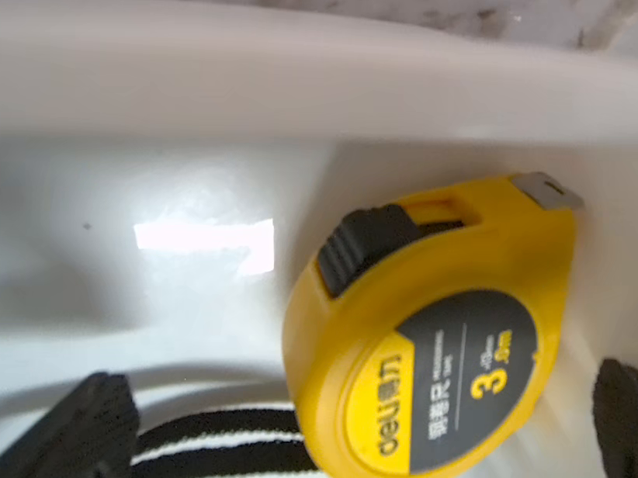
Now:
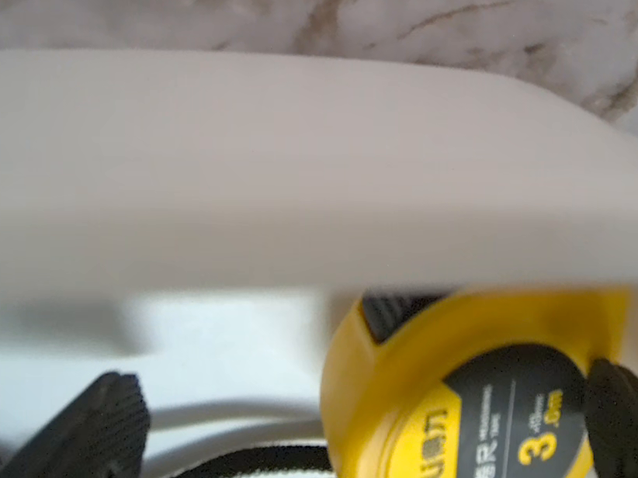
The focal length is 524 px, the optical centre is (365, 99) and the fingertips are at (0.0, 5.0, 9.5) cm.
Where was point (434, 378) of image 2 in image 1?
[388, 326]
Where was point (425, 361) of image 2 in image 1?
[379, 312]
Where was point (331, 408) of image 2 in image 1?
[290, 359]
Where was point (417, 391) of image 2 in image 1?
[372, 339]
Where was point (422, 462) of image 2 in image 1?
[379, 403]
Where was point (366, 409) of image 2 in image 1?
[324, 356]
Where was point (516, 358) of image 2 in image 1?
[467, 304]
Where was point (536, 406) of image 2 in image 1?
[487, 346]
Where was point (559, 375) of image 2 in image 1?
[509, 318]
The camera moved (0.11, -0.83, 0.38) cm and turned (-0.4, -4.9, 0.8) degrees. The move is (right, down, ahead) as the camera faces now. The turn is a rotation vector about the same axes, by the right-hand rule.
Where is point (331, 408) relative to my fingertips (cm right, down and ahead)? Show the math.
In image 1: (290, 359)
Lens distortion: small
With the camera's turn undone = (290, 359) rotated by (0.4, 4.9, -0.8) degrees = (339, 353)
Shift in y = 353 - 408 = -55 px
Pixels from centre = 353 - 99 = 254 px
Depth = (focal length * move down - pixels from centre * move ahead) / shift = (524 * (-0.83) - 254 * 0.38) / (-55) = (-434.92 - 96.52) / (-55) = -531.44 / (-55) = 9.7 cm
Right of the camera: about -0.6 cm
Down from the camera: about 5.3 cm
From the fingertips = (right, down, depth) - fingertips = (-0.6, 5.3, 9.7) - (0.0, 5.0, 9.5) = (-0.6, 0.3, 0.2) cm
Would the fingertips close on that exact spot? yes
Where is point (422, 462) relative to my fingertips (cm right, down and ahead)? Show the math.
In image 1: (379, 403)
Lens distortion: small
With the camera's turn undone = (379, 403) rotated by (0.4, 4.9, -0.8) degrees = (428, 399)
Shift in y = 399 - 462 = -63 px
Pixels from centre = 399 - 99 = 300 px
Depth = (focal length * move down - pixels from centre * move ahead) / shift = (524 * (-0.83) - 300 * 0.38) / (-63) = (-434.92 - 114) / (-63) = -548.92 / (-63) = 8.7 cm
Right of the camera: about 1.0 cm
Down from the camera: about 5.6 cm
From the fingertips = (right, down, depth) - fingertips = (1.0, 5.6, 8.7) - (0.0, 5.0, 9.5) = (1.0, 0.6, -0.8) cm
Would the fingertips close on that exact spot? yes
